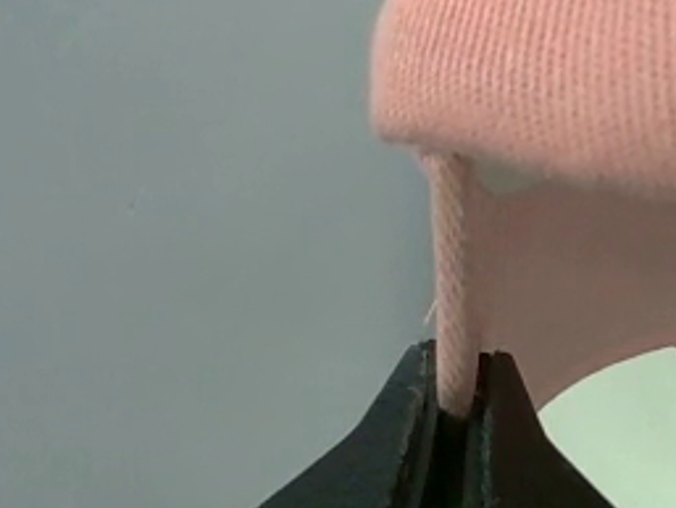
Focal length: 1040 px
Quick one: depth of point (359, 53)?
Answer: 52.6 cm or so.
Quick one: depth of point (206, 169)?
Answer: 47.7 cm or so.
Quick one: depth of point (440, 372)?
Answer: 12.2 cm or so.
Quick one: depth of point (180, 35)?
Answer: 45.8 cm or so.
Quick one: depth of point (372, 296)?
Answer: 55.4 cm or so.
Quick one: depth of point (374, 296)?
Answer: 55.6 cm or so.
